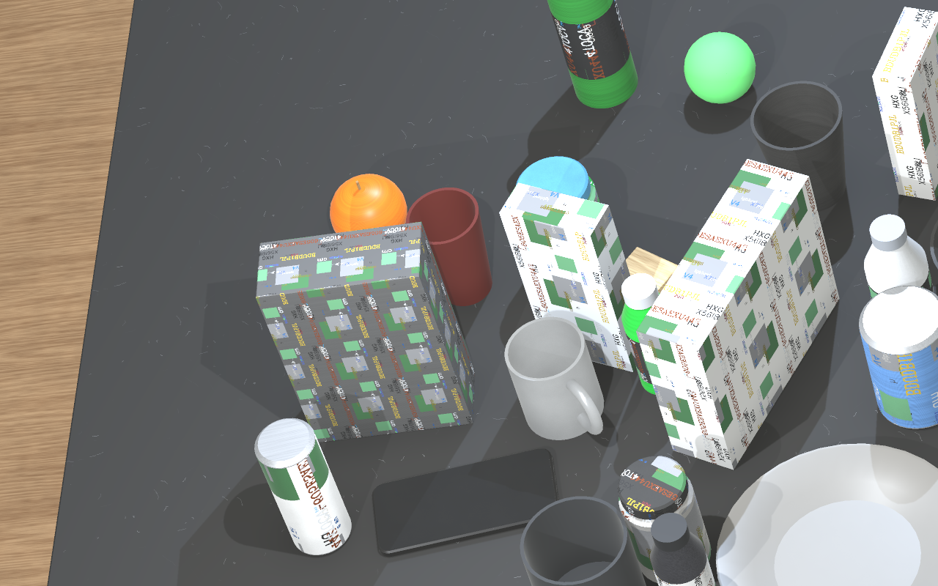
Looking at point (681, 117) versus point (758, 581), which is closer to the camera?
point (758, 581)

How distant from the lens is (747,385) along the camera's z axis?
344.4 centimetres

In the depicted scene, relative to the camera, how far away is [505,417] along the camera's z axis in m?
3.562

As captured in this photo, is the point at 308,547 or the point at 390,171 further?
the point at 390,171

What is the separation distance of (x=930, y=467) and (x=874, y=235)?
0.656 ft

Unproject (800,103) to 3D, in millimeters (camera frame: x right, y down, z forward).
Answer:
(296, -169, 3617)

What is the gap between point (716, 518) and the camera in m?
3.439

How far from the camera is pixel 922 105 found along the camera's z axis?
3533 millimetres

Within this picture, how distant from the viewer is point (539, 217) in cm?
344.7

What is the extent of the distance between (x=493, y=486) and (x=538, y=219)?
0.240 meters

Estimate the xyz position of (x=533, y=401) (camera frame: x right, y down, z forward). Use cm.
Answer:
(5.5, 9.3, 349.7)

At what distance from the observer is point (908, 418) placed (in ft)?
11.277

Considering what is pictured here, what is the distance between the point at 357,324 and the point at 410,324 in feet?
0.146

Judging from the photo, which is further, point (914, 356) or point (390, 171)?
point (390, 171)

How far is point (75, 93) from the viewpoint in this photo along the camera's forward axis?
509.8 centimetres

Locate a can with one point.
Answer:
(903, 354)

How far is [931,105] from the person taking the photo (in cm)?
355.4

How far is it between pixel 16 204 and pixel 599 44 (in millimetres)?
1458

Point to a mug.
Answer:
[555,379]
